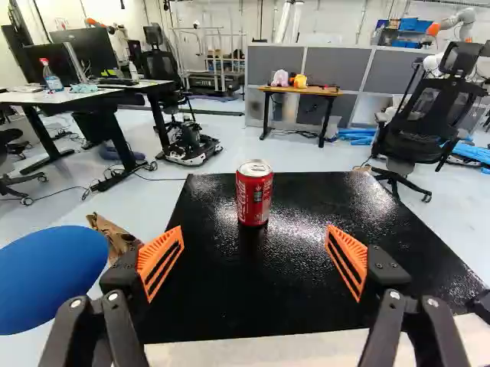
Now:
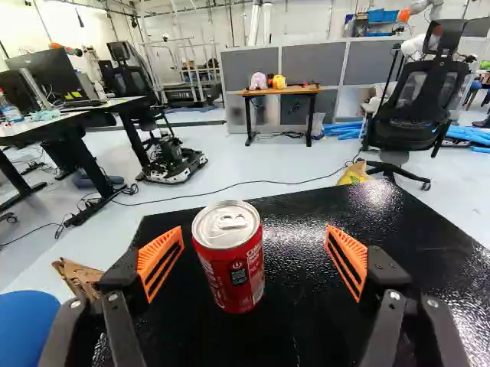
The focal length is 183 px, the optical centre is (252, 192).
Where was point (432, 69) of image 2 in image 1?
[444, 87]
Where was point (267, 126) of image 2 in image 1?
[283, 123]
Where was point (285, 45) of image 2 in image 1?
[311, 46]
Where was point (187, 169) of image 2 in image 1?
[203, 154]
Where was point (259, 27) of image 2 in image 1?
[289, 24]
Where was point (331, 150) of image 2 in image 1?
[341, 153]
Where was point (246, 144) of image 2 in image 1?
[261, 138]
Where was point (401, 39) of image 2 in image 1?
[427, 53]
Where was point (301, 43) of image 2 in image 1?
[327, 45]
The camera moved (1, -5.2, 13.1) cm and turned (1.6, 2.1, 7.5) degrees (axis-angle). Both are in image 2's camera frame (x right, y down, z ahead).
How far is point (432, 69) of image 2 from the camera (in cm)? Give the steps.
In image 1: (444, 87)
Lens distortion: too large to triangulate
Estimated depth ≈ 106.8 cm
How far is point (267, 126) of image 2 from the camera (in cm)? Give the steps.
In image 1: (283, 123)
Lens distortion: small
With the camera's turn undone = (283, 123) rotated by (-1.6, -2.1, -7.5) degrees = (267, 126)
Shift in x = 267 − 267 = 0 px, too small to triangulate
Estimated depth ≈ 292.8 cm
